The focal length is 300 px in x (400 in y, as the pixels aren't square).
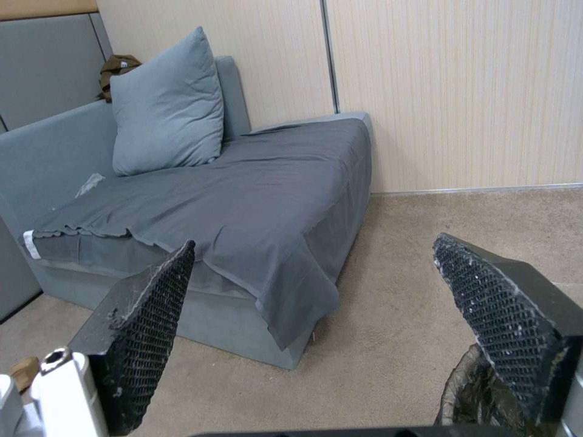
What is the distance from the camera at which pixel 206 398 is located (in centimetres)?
69.7

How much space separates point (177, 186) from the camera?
95.7 cm

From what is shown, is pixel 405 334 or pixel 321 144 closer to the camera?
pixel 405 334

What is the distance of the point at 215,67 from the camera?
117.8cm

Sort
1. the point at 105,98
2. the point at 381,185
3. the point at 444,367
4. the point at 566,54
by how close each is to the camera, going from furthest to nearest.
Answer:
the point at 105,98, the point at 381,185, the point at 566,54, the point at 444,367

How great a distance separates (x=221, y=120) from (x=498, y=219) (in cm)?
99.7

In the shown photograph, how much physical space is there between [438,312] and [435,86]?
593 millimetres

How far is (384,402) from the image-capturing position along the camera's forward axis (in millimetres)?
596

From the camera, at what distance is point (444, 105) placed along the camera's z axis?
101.0 cm

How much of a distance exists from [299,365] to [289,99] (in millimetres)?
831

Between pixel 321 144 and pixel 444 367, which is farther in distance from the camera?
pixel 321 144

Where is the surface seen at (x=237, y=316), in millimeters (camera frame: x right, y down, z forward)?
(-124, 168, 711)

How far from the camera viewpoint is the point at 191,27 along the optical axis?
1301 millimetres

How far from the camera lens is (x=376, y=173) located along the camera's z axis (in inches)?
47.46

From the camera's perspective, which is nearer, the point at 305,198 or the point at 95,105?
the point at 305,198

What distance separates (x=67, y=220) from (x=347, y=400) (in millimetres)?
973

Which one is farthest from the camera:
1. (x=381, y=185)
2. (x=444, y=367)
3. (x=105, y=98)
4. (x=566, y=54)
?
(x=105, y=98)

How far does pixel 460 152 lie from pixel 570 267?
0.431 metres

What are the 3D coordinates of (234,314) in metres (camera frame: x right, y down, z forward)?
(-0.130, 0.163, 0.710)

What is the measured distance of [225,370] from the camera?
0.750 metres

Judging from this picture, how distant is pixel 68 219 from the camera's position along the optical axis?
986 mm

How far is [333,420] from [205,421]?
0.278 meters

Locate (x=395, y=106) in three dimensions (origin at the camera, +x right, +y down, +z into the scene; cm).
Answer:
(38.4, -31.7, 107.7)
